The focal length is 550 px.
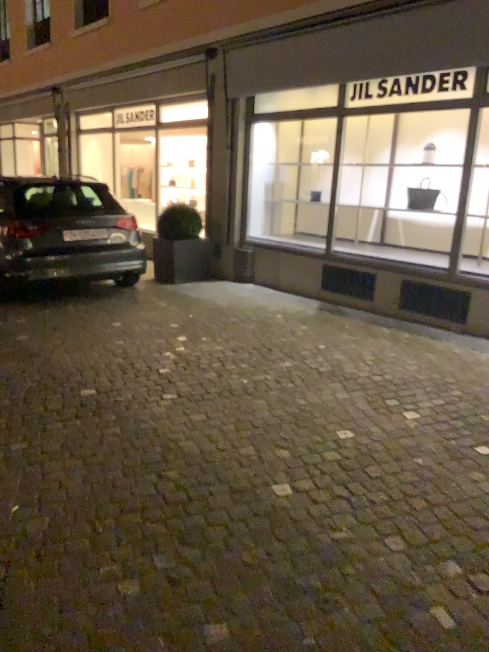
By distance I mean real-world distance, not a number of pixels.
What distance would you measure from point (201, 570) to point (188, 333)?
307cm

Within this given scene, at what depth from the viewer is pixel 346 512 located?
239 centimetres

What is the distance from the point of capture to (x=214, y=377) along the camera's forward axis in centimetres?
396

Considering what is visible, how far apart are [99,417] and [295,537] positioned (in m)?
1.54

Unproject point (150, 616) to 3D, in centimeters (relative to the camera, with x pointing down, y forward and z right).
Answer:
(98, 181, -31)

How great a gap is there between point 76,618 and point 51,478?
0.94 metres

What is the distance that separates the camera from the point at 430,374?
403 cm

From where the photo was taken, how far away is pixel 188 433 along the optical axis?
311cm

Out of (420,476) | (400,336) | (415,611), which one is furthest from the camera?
(400,336)

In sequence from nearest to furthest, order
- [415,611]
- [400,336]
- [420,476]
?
1. [415,611]
2. [420,476]
3. [400,336]

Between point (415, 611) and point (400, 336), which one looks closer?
point (415, 611)

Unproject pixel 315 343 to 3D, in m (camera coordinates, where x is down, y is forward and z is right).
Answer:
(0.21, 4.67, 0.62)

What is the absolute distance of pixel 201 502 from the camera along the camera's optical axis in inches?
96.7

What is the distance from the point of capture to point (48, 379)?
3.87m

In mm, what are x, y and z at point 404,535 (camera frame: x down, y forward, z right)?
(882, 2236, 660)

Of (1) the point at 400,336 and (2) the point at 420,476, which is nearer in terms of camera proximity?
(2) the point at 420,476

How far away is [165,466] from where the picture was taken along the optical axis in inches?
108

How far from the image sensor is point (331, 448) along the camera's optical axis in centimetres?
294

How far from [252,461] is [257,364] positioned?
1460mm

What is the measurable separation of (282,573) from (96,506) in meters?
0.89

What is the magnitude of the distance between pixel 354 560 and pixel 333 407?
1429 millimetres

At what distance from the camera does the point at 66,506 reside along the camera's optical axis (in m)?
2.41
